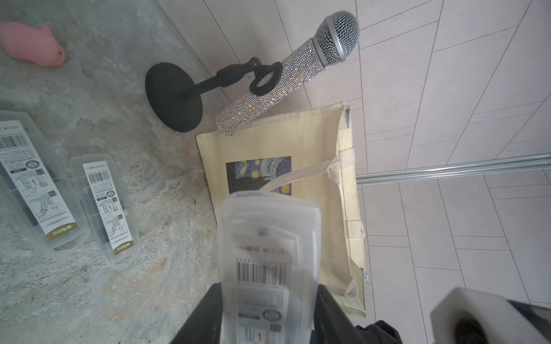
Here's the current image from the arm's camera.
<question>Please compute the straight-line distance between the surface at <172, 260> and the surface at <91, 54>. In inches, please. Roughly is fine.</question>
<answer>12in.</answer>
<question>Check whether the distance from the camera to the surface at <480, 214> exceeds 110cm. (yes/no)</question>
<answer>No.</answer>
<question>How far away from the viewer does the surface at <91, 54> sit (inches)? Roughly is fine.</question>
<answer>10in.</answer>
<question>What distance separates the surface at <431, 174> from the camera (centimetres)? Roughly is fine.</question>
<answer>70cm.</answer>
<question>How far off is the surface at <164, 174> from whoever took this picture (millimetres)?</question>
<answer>321mm.</answer>
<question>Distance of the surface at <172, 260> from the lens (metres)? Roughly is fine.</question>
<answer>0.32m.</answer>
